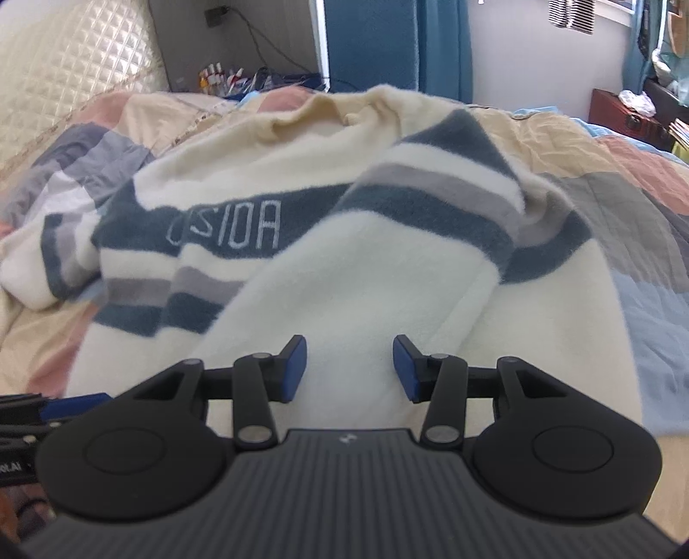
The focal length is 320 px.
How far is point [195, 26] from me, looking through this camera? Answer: Estimated at 872 mm.
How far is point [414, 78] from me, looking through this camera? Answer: Estimated at 998 mm.
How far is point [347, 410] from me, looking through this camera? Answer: Estimated at 140 mm.
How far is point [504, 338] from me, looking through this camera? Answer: Estimated at 170 mm.
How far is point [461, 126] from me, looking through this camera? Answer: Estimated at 267 mm.
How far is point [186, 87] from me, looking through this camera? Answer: Estimated at 948 mm.
